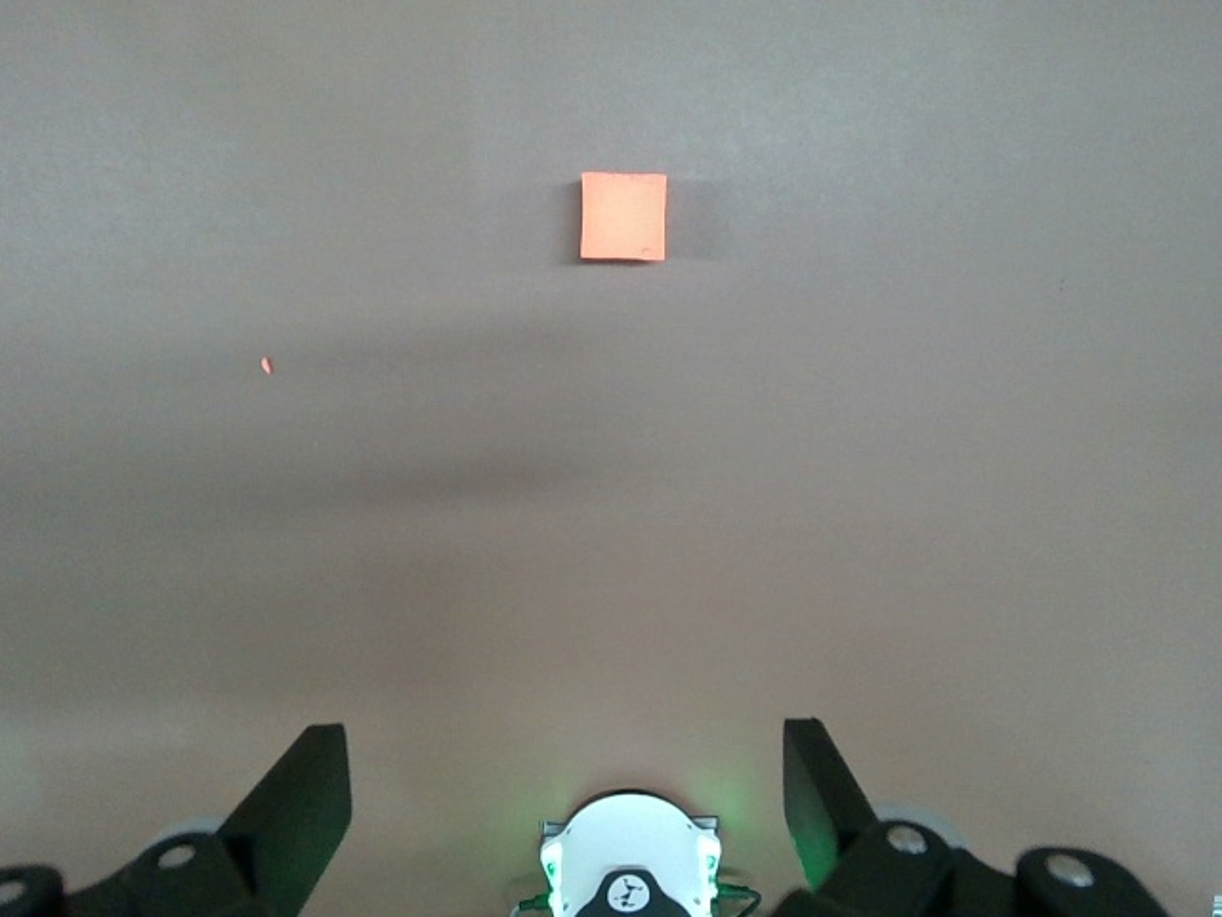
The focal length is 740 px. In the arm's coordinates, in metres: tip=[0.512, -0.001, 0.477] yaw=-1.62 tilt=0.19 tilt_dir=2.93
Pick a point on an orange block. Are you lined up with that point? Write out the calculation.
Orange block: at (621, 201)
Spot straight below the gripper: (613, 361)
Error right in the picture ≈ 0.009 m
Error up in the picture ≈ 0.125 m
Picture right, in the arm's axes = (cos(yaw), sin(yaw)) = (cos(-1.62), sin(-1.62)) = (-0.049, -0.999)
Picture up, in the arm's axes = (-sin(yaw), cos(yaw)) = (0.999, -0.049)
Move = error right × picture right + error up × picture up = 0.009 × (-0.049, -0.999) + 0.125 × (0.999, -0.049) = (0.124, -0.015) m
Goal = tip + move = (0.512, -0.001) + (0.124, -0.015) = (0.636, -0.016) m
Length of the move = √(0.124² + (-0.015)²) = 0.125 m
Lined up (within 0.02 m)? 0.125 ≥ 0.02, so no
